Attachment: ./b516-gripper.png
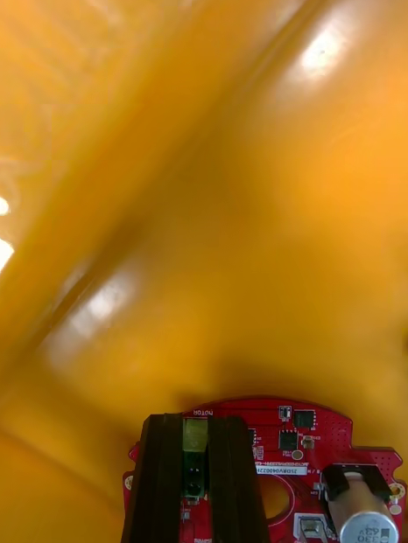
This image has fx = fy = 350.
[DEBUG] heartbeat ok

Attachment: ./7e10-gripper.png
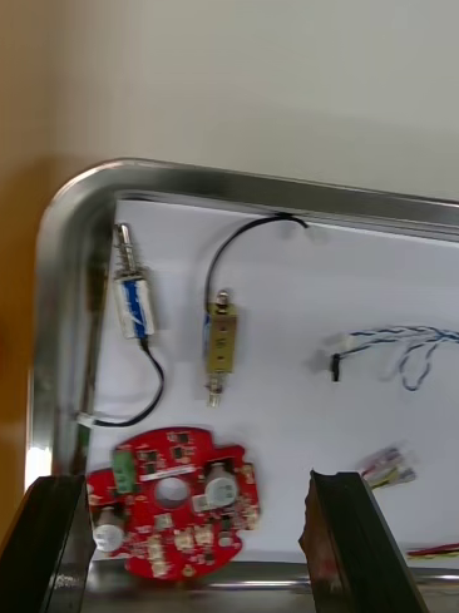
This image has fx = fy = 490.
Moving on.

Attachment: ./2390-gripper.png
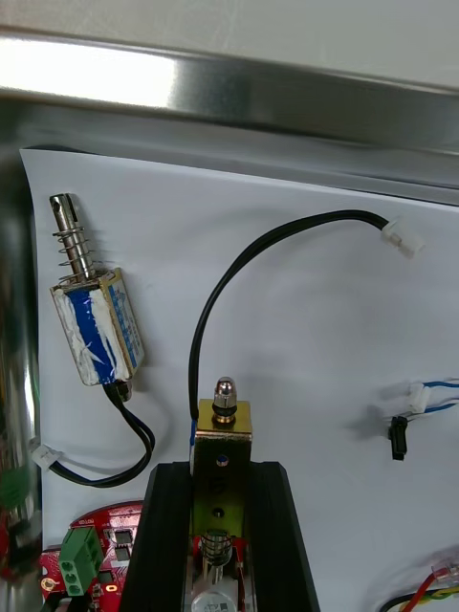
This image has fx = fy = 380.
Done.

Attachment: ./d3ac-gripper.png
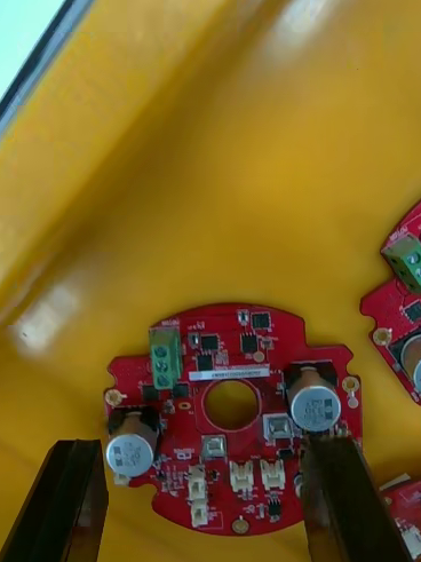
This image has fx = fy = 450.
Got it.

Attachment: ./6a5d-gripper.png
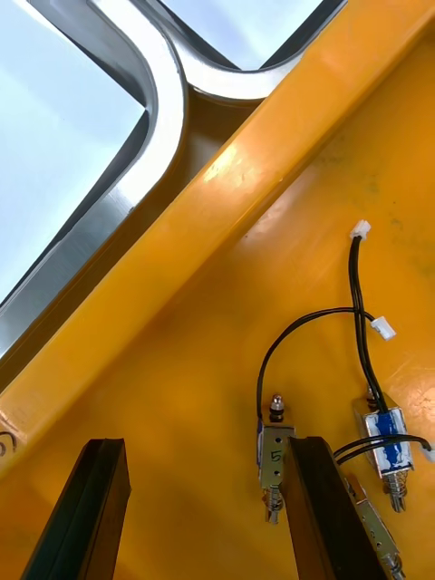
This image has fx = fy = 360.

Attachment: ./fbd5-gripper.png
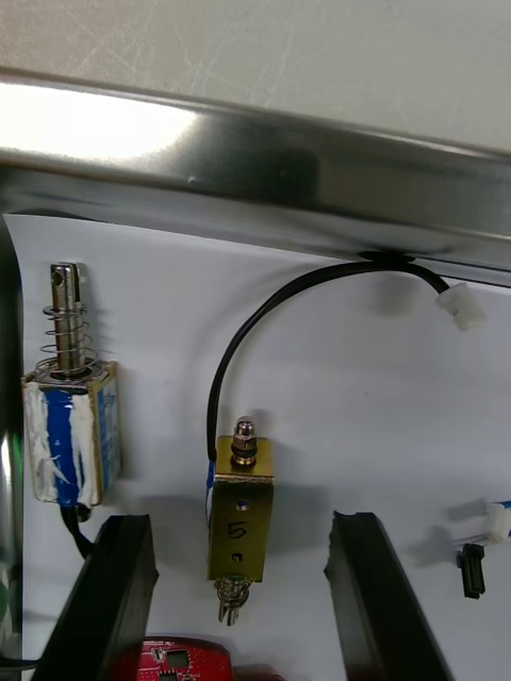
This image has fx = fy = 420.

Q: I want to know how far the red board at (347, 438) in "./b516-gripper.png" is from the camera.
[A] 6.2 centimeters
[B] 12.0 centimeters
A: B
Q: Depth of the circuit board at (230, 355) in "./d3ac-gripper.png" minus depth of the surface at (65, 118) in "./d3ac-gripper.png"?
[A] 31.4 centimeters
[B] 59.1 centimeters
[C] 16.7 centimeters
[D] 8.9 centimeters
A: D
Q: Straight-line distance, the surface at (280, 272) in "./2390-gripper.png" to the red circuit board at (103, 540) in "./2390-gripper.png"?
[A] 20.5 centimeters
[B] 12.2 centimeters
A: B
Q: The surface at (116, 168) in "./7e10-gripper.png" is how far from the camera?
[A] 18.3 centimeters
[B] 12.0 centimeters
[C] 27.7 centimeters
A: A
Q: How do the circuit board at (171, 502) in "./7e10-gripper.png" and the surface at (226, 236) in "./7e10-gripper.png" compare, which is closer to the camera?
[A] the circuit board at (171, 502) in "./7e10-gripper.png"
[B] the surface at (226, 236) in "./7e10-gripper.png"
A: B
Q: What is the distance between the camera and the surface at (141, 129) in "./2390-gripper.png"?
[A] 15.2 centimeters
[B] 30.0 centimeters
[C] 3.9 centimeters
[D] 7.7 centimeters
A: D
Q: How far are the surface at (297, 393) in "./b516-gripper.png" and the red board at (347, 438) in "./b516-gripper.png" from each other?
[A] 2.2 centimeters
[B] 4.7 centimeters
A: A
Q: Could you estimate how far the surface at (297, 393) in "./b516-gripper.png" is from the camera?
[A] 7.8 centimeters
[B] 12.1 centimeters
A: B
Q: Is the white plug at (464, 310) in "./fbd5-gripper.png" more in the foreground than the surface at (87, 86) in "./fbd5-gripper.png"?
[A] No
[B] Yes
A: A
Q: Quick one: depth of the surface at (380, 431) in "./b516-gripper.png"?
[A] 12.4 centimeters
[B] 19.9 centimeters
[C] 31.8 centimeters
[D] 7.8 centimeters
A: A
